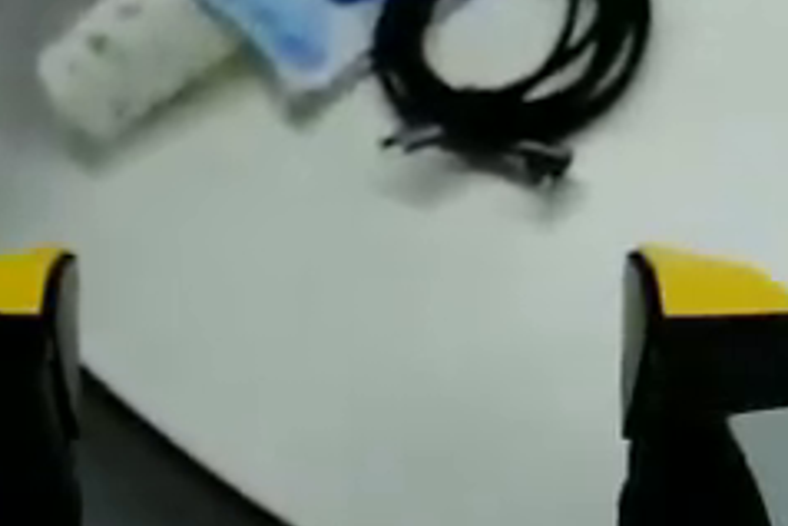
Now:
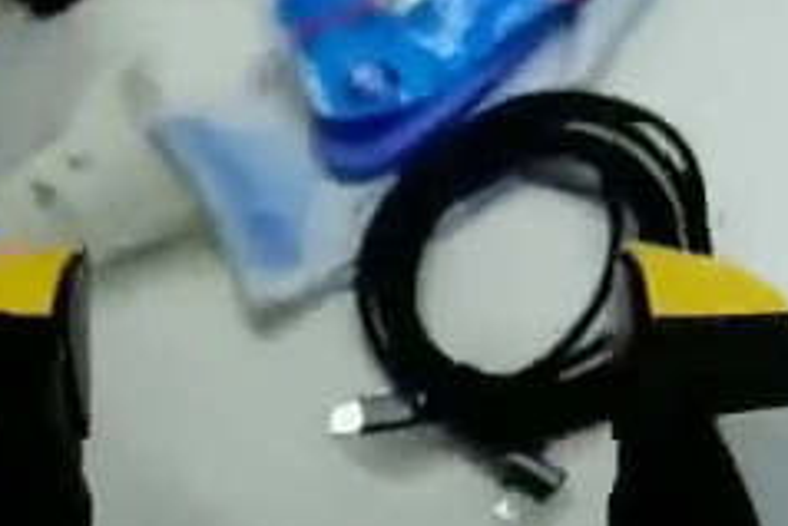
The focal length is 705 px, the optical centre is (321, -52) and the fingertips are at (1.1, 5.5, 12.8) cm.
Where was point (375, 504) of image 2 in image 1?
[406, 223]
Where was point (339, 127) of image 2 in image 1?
out of view
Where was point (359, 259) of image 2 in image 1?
[372, 50]
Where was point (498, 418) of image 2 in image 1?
[503, 122]
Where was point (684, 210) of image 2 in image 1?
out of view
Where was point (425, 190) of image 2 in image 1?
out of view
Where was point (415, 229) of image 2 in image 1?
[414, 13]
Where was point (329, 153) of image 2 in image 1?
out of view
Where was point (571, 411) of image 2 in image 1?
[566, 117]
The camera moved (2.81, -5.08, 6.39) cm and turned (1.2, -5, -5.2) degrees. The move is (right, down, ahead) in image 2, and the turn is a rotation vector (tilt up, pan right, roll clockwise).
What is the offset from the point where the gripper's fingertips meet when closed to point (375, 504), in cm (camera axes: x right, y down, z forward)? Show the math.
Same point in image 1: (406, 223)
Lens distortion: too large to triangulate
Depth ≈ 14.4 cm
Right of the camera ≈ 1.4 cm
Down from the camera ≈ 14.9 cm
Offset = (right, down, depth) - fingertips = (1.4, 14.9, 14.4) - (1.1, 5.5, 12.8) = (0.3, 9.4, 1.6) cm
Is that point where the fingertips would close? no
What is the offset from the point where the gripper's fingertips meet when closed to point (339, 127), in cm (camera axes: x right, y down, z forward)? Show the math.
Same point in image 1: out of view, so can't triangulate
Depth ≈ 24.4 cm
Right of the camera = (x - centre x) · depth / focal length = (339 - 321) · 24.4 / 705 = 0.6 cm
Down from the camera = (y - centre y) · depth / focal length = (127 - (-52)) · 24.4 / 705 = 6.2 cm
Offset = (right, down, depth) - fingertips = (0.6, 6.2, 24.4) - (1.1, 5.5, 12.8) = (-0.5, 0.7, 11.6) cm
Is that point where the fingertips would close? no
